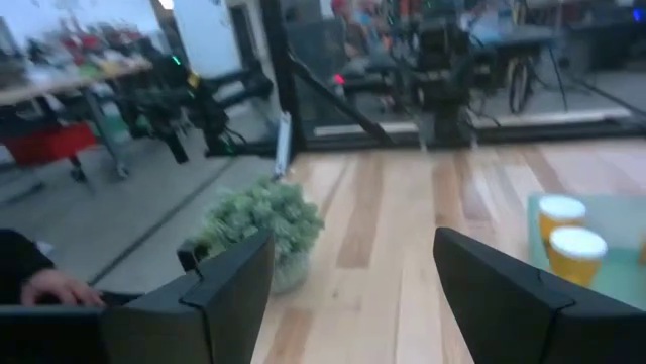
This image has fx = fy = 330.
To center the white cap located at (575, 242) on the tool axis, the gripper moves 25 cm right and 12 cm down.
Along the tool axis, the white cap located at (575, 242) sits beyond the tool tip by 19 cm.
